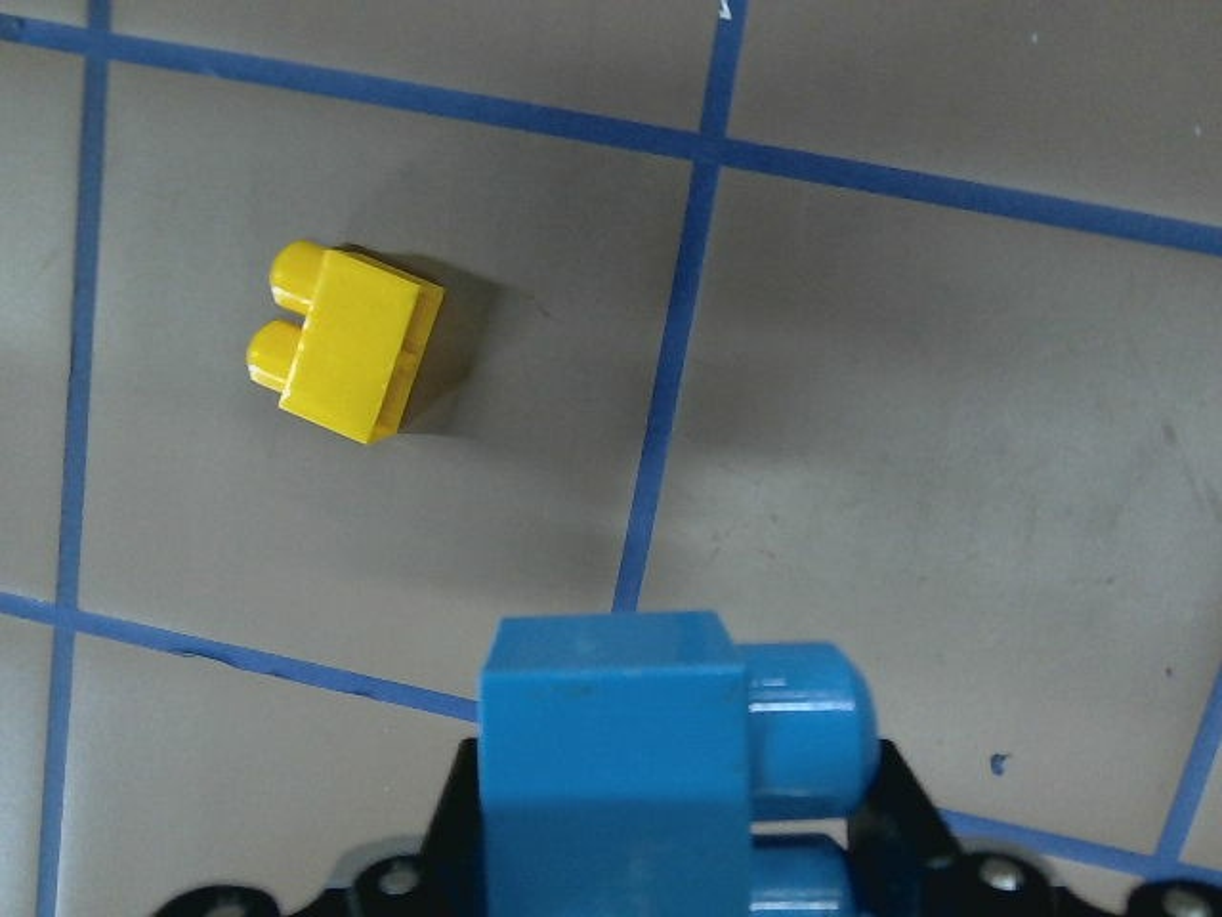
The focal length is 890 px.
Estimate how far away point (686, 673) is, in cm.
12.3
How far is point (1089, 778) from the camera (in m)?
0.36
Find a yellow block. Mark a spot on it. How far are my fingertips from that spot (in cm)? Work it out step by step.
Where the fingertips would meet: at (684, 779), depth ≈ 16.0 cm
Yellow block: at (340, 371), depth ≈ 32.4 cm
Forward = object depth − fingertip depth = 32.4 − 16.0 = 16.4 cm
Right of the fingertips ≈ -11.3 cm
Down from the fingertips ≈ -9.1 cm
Total distance = √(forward² + right² + down²) = √(16.4² + (-11.3)² + (-9.1)²) = 21.9 cm
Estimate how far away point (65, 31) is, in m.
0.34
